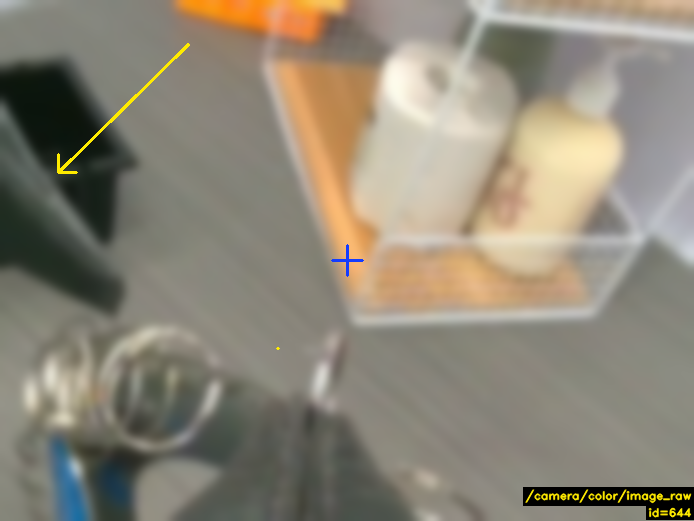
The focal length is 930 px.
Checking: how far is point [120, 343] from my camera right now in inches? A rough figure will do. 7 in
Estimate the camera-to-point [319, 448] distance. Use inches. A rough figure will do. 5 in
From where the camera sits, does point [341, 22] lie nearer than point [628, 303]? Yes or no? no
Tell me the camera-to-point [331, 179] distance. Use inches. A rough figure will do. 29 in
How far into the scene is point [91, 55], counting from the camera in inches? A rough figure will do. 31 in
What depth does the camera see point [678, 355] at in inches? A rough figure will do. 27 in
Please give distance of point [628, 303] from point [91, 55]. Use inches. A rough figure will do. 19 in
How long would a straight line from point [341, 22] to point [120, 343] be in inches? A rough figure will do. 30 in
